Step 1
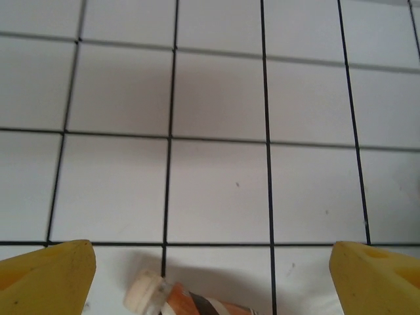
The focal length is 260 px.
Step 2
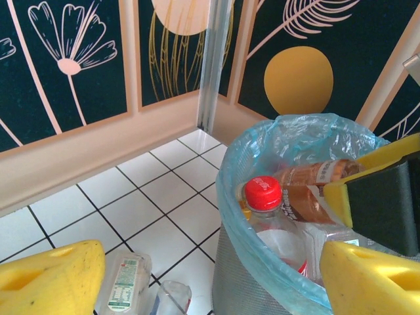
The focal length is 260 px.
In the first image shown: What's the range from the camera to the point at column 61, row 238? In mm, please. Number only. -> 223
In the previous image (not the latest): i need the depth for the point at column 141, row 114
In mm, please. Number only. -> 257
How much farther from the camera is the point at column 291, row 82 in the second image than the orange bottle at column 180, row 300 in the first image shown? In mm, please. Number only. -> 437
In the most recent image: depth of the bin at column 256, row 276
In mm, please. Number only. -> 212
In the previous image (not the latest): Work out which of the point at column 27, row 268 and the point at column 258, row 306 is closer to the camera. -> point at column 27, row 268
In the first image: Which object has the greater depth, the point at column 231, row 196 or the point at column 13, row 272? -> point at column 231, row 196
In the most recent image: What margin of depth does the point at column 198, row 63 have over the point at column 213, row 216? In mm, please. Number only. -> 168
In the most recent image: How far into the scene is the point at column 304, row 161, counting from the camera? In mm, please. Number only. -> 359
